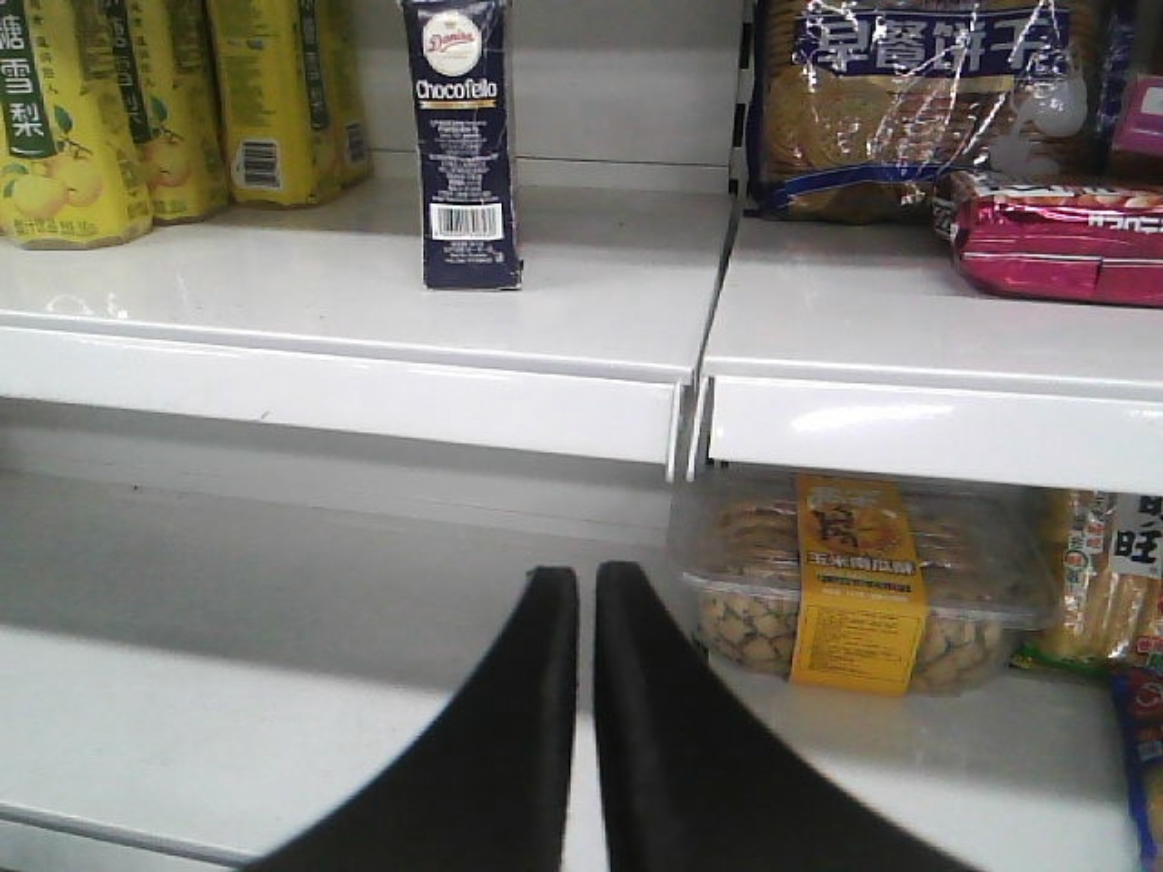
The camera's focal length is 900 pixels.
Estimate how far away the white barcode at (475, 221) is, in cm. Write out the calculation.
True span ≈ 3.0 cm
Opposite edges: (431, 221), (500, 221)
Apparent span = 500 - 431 = 69 px
Distance from the camera = focal length * true span / apparent span = 900 * 3.0 / 69 = 39.1 cm
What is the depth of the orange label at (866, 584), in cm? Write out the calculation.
True span ≈ 7.3 cm
Opposite edges: (802, 582), (926, 587)
Apparent span = sqrt((926 - 802)^2 + (587 - 582)^2) = 124 px
Distance from the camera = focal length * true span / apparent span = 900 * 7.3 / 124 = 53.0 cm
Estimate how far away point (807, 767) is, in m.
0.073
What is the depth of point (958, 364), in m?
0.297
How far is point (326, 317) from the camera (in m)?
0.369
